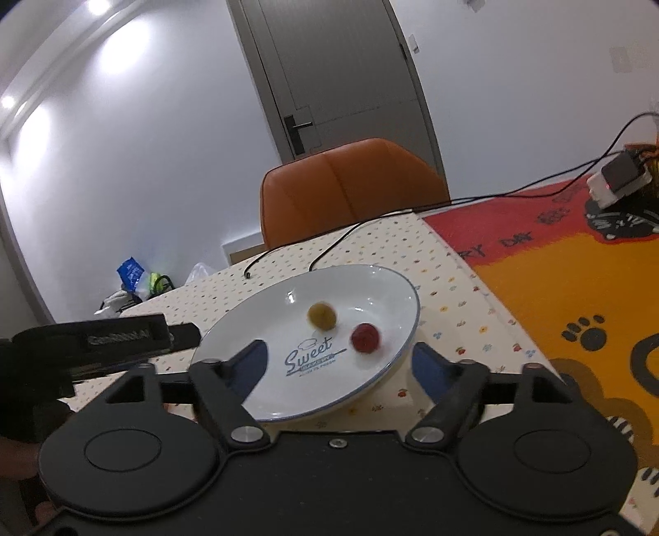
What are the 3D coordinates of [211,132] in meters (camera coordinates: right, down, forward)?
(-0.729, -0.798, 1.524)

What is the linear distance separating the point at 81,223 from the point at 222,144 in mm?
1273

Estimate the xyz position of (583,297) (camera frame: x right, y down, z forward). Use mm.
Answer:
(220, 22, 211)

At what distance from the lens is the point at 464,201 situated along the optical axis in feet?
1.695

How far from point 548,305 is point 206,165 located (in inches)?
70.46

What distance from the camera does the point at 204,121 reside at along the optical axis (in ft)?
4.892

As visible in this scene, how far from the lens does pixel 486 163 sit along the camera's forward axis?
3.744 feet

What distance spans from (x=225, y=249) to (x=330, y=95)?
108.4 cm

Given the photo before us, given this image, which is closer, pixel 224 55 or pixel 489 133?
pixel 489 133

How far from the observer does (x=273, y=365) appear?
26.5 centimetres

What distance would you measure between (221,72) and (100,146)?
96.9 centimetres

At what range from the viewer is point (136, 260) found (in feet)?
5.839

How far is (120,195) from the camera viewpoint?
63.09 inches

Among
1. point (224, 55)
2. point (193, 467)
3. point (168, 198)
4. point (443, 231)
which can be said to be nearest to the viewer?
point (193, 467)

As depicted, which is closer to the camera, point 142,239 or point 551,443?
point 551,443

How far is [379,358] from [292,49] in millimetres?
1746

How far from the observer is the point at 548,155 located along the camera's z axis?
0.719 meters

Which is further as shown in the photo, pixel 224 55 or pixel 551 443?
pixel 224 55

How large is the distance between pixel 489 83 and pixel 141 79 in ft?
6.222

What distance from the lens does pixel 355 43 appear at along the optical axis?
53.57 inches

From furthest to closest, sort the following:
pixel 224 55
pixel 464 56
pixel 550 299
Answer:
pixel 224 55
pixel 464 56
pixel 550 299

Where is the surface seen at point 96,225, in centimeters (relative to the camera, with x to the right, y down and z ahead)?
(-171.5, -33.5, 165.9)

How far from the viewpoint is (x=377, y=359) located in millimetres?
228
